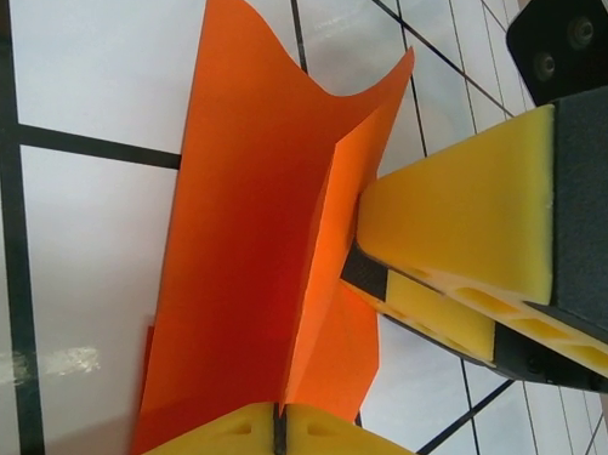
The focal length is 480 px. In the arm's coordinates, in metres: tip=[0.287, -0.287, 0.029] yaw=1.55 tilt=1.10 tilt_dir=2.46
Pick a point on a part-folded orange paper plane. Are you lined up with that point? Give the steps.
Part-folded orange paper plane: at (260, 323)
Spot straight below the gripper: (208, 426)
Error right in the image ≈ 0.016 m
Error up in the image ≈ 0.025 m
Image right, in the arm's axes = (cos(yaw), sin(yaw)) = (cos(1.55), sin(1.55)) = (0.021, 1.000)
Image up, in the arm's axes = (-sin(yaw), cos(yaw)) = (-1.000, 0.021)
Move = error right × image right + error up × image up = 0.016 × (0.021, 1.000) + 0.025 × (-1.000, 0.021) = (-0.025, 0.017) m
Target = tip + move = (0.287, -0.287) + (-0.025, 0.017) = (0.262, -0.270) m
Distance to move = √((-0.025)² + 0.017²) = 0.030 m
Lined up (within 0.02 m)? 0.030 ≥ 0.02, so no
